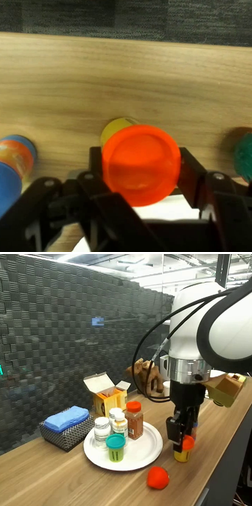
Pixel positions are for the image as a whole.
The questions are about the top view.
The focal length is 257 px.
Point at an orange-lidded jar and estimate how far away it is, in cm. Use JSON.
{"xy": [140, 167], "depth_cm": 15.7}
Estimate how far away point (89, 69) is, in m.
0.192
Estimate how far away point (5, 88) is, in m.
0.194
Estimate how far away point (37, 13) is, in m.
1.191
